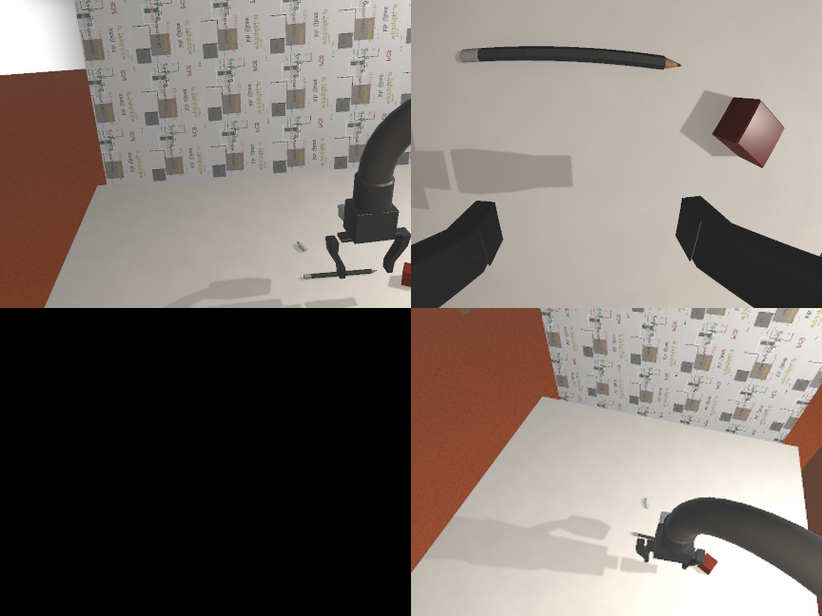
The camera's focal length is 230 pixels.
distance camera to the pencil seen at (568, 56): 0.122 meters
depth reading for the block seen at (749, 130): 0.122 meters
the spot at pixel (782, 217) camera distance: 0.188 meters
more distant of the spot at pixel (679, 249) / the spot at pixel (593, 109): The spot at pixel (679, 249)
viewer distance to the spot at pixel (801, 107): 0.159 meters
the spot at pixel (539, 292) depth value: 0.179 meters
